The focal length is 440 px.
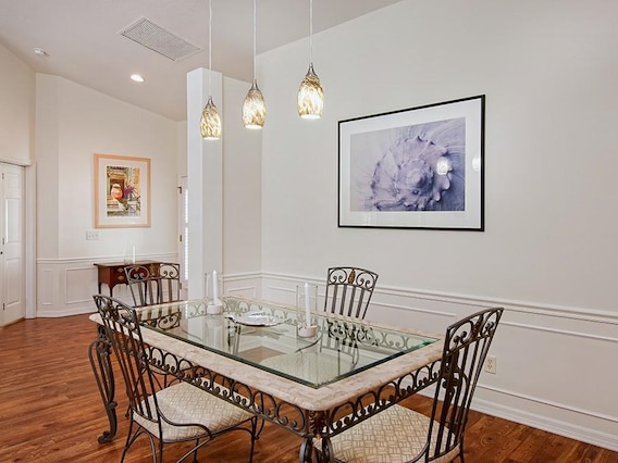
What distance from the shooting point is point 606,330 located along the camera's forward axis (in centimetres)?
271

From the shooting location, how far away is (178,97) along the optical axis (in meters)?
6.36

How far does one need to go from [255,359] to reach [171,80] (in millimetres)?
4909

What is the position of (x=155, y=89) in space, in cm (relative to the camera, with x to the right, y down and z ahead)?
(-216, -199, 617)

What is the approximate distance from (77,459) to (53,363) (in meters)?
2.06

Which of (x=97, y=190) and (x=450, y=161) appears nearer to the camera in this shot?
(x=450, y=161)

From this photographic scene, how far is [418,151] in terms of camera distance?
3.52 meters

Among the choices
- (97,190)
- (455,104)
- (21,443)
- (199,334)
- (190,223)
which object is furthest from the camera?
(97,190)

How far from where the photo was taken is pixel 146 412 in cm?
220

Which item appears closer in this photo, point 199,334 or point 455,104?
point 199,334

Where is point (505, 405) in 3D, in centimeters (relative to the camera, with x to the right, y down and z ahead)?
(138, 123, 312)

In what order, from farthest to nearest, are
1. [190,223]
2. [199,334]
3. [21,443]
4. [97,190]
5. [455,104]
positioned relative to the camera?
[97,190], [190,223], [455,104], [21,443], [199,334]

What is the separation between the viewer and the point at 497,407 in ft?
10.3

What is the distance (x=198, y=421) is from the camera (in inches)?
82.5

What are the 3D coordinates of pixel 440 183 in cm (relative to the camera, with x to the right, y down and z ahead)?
(100, -37, 339)

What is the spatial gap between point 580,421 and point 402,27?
3.13 meters

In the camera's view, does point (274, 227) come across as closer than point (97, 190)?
Yes

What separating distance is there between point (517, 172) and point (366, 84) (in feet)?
5.01

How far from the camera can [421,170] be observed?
3.49 m

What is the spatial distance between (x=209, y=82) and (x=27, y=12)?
80.8 inches

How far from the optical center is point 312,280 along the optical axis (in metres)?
4.32

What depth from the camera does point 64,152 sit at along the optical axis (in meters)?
6.26

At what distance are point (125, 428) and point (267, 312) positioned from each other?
4.07 ft
